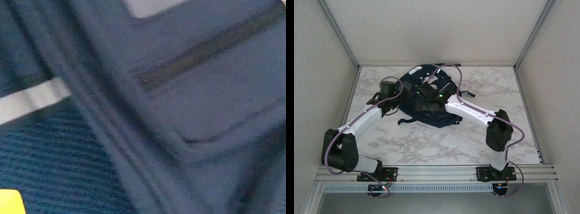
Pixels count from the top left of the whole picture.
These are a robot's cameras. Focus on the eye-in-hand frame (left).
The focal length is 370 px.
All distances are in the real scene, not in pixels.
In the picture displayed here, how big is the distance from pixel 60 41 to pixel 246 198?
0.107m

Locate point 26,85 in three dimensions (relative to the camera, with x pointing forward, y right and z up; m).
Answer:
(0.162, -0.050, 0.009)

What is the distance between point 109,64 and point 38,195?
2.76 inches

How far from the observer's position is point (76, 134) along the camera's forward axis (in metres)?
0.172

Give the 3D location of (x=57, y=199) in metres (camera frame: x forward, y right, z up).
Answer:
(0.170, -0.039, -0.042)

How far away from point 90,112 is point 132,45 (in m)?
0.033

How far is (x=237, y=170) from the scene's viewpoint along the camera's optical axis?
16.9cm

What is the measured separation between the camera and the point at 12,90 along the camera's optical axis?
16.1 centimetres

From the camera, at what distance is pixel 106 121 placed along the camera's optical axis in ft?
0.493

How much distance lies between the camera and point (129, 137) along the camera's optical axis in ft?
0.492

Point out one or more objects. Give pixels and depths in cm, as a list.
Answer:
- bag (248, 119): 16.9 cm

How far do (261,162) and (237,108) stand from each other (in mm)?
30

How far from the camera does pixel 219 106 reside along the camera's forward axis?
0.165m

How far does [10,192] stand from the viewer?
91 millimetres

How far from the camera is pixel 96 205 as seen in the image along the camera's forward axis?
0.173 m
